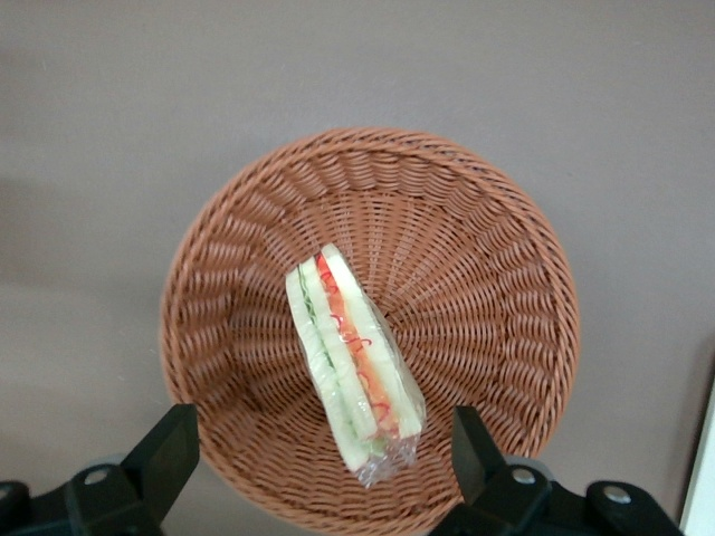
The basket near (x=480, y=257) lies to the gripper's right.
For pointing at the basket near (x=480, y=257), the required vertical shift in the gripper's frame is up.
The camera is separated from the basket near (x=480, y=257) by 34.0 centimeters.
